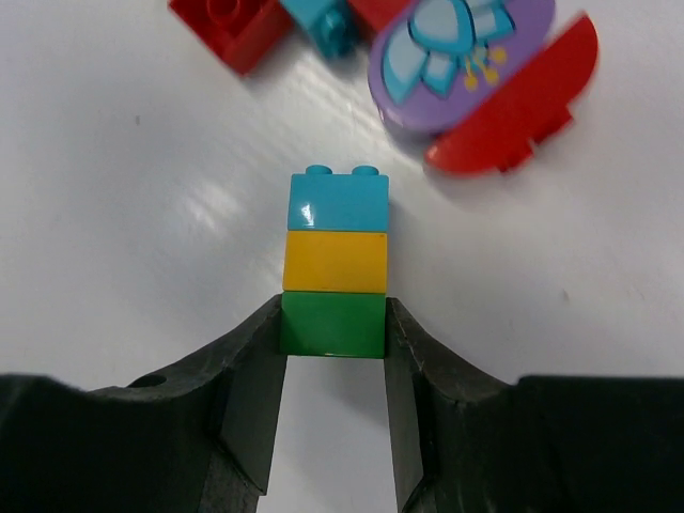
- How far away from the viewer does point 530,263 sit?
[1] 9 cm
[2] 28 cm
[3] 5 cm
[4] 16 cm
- 4
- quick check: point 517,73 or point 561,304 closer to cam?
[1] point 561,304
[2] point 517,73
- 2
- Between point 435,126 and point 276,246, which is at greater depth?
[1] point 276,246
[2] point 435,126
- 1
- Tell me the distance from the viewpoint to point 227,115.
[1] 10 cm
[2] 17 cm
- 2
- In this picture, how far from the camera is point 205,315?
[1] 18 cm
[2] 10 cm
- 1
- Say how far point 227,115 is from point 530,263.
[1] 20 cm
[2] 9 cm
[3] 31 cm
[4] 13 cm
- 4
